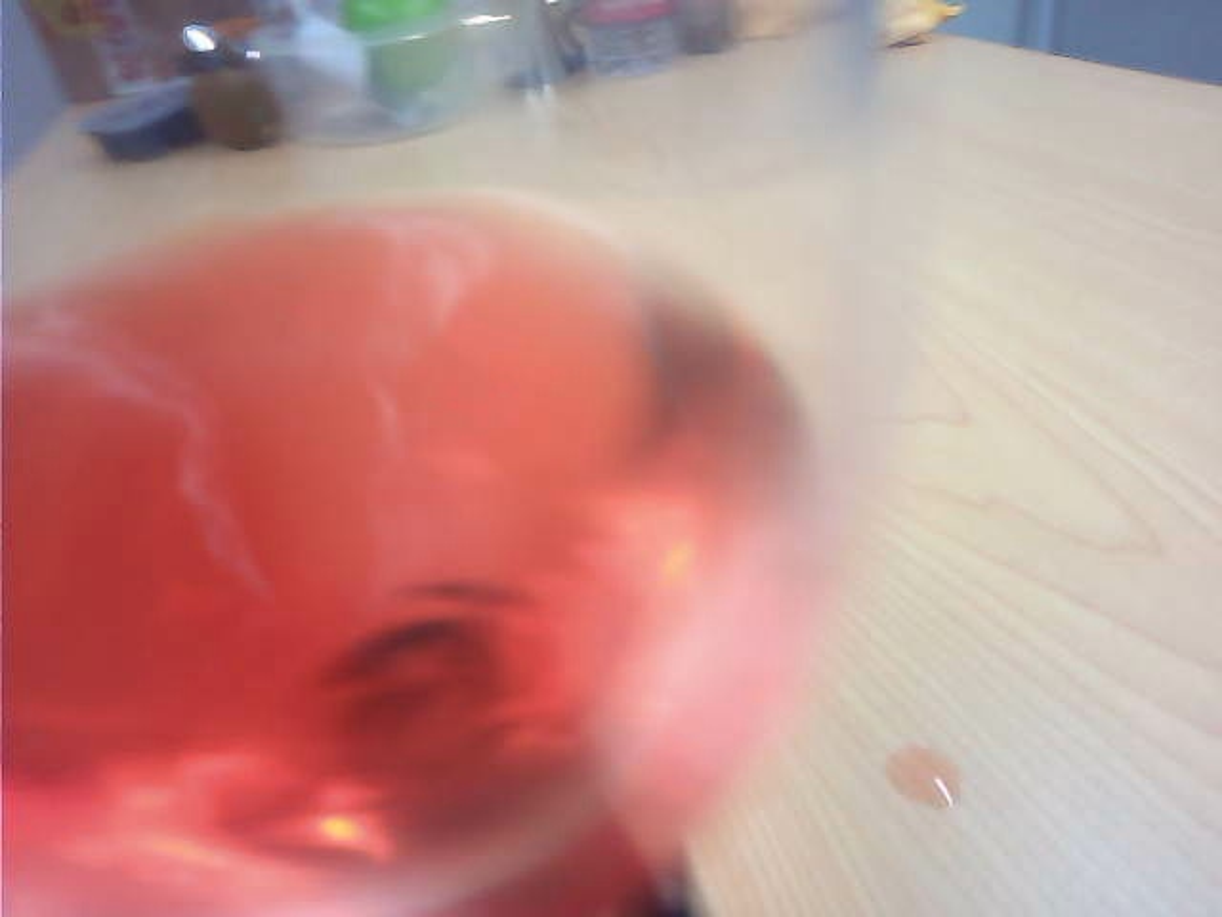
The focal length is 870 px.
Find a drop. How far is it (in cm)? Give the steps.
Location: (923, 774)
Edge pixels: (916, 801), (931, 749)
Size in pixels = √((931 - 916)² + (801 - 749)²) = 54 px
Physical size ≈ 1.2 cm
Distance = focal length · physical size / size in pixels = 870 · 1.2 / 54 = 19.3 cm
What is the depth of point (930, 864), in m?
0.16
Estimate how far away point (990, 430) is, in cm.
27.2
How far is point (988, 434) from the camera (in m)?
0.27
